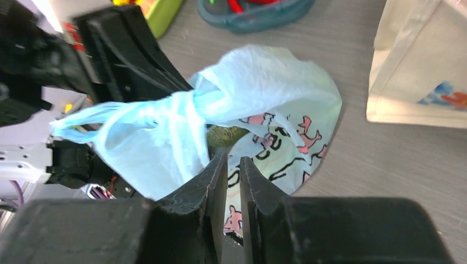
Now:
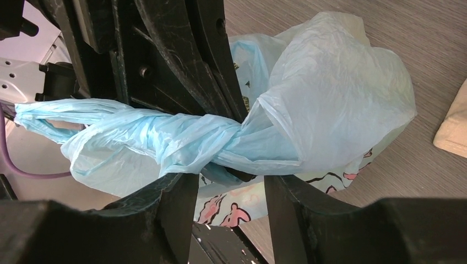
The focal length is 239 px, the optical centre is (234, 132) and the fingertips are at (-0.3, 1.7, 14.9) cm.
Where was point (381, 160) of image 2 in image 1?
[337, 144]
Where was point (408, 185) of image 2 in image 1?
[362, 156]
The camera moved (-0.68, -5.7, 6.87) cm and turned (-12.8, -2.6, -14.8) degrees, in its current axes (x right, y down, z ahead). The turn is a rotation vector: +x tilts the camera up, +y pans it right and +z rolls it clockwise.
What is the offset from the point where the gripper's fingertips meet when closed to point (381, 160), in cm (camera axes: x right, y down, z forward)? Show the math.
Same point in image 1: (337, 144)
Lens distortion: small
Corrected for the turn = (337, 144) rotated by (12.8, 2.6, 14.8) degrees = (350, 119)
Parallax in y = 119 - 160 = -41 px
Pixels from centre = 119 - 132 = -13 px
Depth = (focal length × move down - pixels from centre × move ahead) / parallax = (239 × (-5.7) - (-13) × 6.87) / (-41) = (-1362.3 - (-89.31)) / (-41) = -1272.99 / (-41) = 31.0 cm
Right of the camera ≈ 19.3 cm
Down from the camera ≈ 3.7 cm
Offset = (right, down, depth) - fingertips = (19.3, 3.7, 31.0) - (-0.3, 1.7, 14.9) = (19.6, 2.0, 16.1) cm
Between the fingers? no
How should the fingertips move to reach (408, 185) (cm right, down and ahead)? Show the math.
Same point in image 1: (362, 156)
Lens distortion: small
Corrected for the turn = (362, 156) rotated by (12.8, 2.6, 14.8) degrees = (371, 137)
Parallax in y = 137 - 185 = -48 px
Pixels from centre = 137 - 132 = 5 px
Depth = (focal length × move down - pixels from centre × move ahead) / parallax = (239 × (-5.7) - 5 × 6.87) / (-48) = (-1362.3 - 34.35) / (-48) = -1396.65 / (-48) = 29.1 cm
Right of the camera ≈ 21.4 cm
Down from the camera ≈ 6.4 cm
Offset = (right, down, depth) - fingertips = (21.4, 6.4, 29.1) - (-0.3, 1.7, 14.9) = (21.7, 4.7, 14.2) cm
Between the fingers? no
